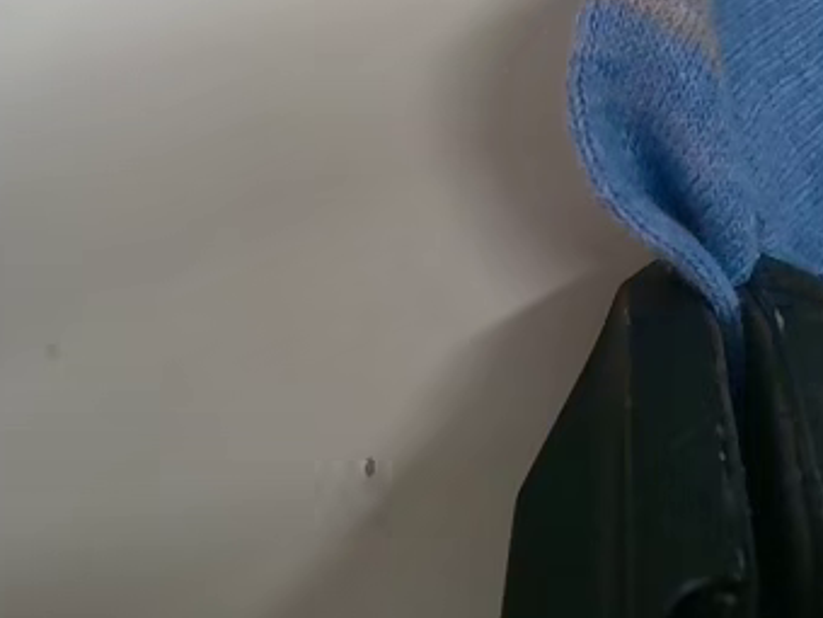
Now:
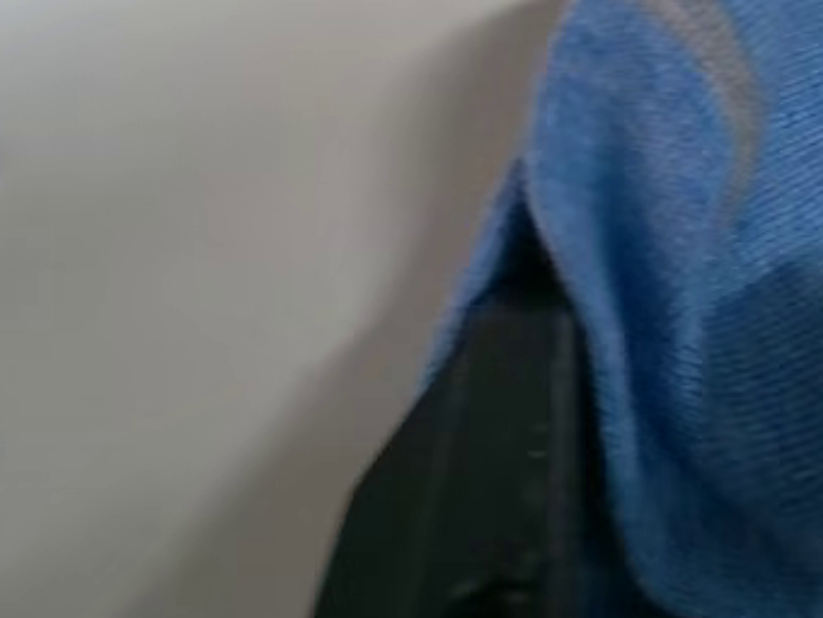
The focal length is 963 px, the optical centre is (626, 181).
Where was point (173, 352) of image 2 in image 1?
out of view
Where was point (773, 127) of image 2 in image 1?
moved
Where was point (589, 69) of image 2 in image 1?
moved
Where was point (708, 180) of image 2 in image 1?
moved
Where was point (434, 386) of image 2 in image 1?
on the gripper
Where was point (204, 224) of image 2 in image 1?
out of view
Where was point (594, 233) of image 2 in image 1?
moved
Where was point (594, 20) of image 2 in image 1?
moved
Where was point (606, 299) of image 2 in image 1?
moved
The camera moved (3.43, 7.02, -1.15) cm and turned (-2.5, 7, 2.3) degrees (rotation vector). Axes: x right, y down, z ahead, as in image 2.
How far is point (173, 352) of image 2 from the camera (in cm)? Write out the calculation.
Match in image 1: out of view, so can't triangulate
Depth by eye ≈ 8.7 cm
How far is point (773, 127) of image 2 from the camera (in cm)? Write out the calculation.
Match in image 1: it moved, so can't triangulate
Depth by eye ≈ 10.5 cm
